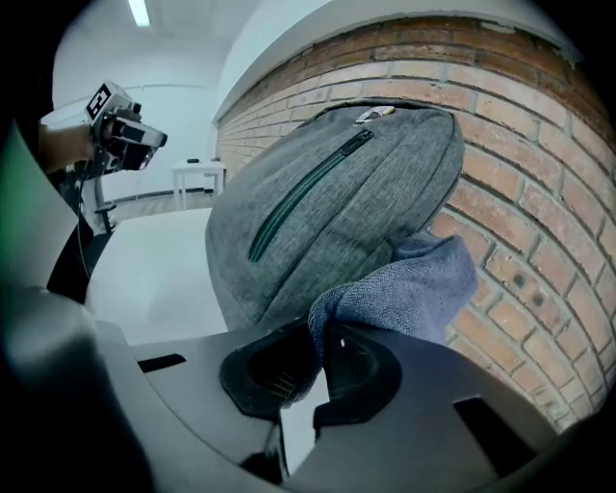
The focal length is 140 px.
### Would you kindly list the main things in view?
Backpack, cloth, gripper jaws, brick wall, white tables, another gripper device, ceiling light

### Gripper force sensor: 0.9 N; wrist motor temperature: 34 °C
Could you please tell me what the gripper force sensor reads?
The gripper force sensor reads 0.9 N.

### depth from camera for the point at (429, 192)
10.1 cm

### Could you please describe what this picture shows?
A wrist-mounted or hand-held gripper's view of an indoor room, with its jaws at a piece of fabric in front of a bag that rests by a brick wall.

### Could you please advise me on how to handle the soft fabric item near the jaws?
Grip it firmly by a fold and lift it slowly so that it doesn't snag or slip.

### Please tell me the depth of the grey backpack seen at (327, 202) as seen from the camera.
10.2 cm

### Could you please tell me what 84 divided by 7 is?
It is 12.

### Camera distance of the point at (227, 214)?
14.5 cm

